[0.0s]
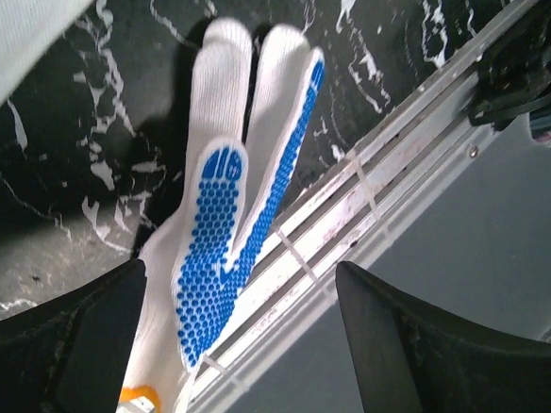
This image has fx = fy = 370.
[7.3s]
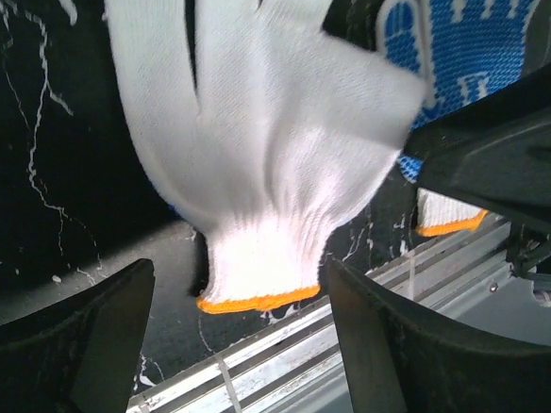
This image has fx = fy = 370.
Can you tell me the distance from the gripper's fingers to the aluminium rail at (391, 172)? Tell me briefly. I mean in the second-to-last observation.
I'd put it at 17.2cm.
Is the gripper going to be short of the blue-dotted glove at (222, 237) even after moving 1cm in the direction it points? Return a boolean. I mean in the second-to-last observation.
true
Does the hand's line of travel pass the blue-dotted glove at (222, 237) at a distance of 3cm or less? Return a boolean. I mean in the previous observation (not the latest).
true
